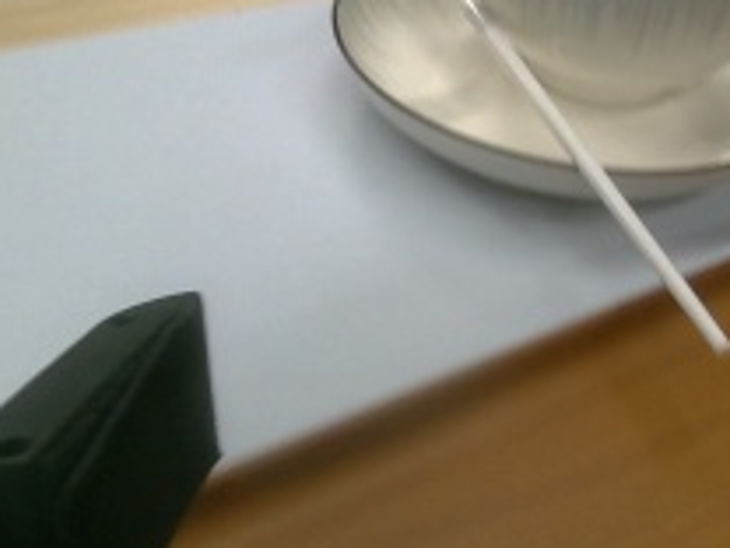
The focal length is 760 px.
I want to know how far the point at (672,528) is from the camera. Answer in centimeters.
The point at (672,528) sits about 16.5 cm away.
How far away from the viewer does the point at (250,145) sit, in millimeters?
271 mm, roughly.
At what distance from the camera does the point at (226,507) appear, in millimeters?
It's about 165 mm away.
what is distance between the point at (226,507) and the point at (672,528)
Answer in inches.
Close to 3.9 in.
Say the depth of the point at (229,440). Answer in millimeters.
Close to 188 mm.
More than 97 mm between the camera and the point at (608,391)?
Yes.
